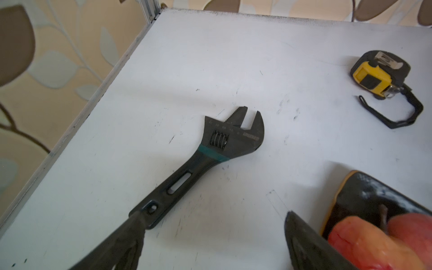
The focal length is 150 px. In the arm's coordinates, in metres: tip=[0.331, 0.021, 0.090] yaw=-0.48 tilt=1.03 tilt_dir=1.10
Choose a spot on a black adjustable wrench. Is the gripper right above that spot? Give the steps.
Black adjustable wrench: pixel (209, 158)
Where the gripper would land: (215, 228)
Offset right in the image: about -0.006 m
Offset up in the image: about 0.070 m
Image right, in the arm's axes = (cos(yaw), sin(yaw)) = (cos(-0.48), sin(-0.48)) = (0.887, -0.462)
Image up, in the arm's axes = (-sin(yaw), cos(yaw)) = (0.462, 0.887)
Move = offset right * image right + offset up * image up = -0.006 * (0.887, -0.462) + 0.070 * (0.462, 0.887) = (0.027, 0.065) m
New position = tip + move = (0.331, 0.021) + (0.027, 0.065) = (0.358, 0.086) m
Distance to move = sqrt(0.027^2 + 0.065^2) = 0.070 m
Lined up (within 0.02 m)? 0.070 >= 0.02, so no
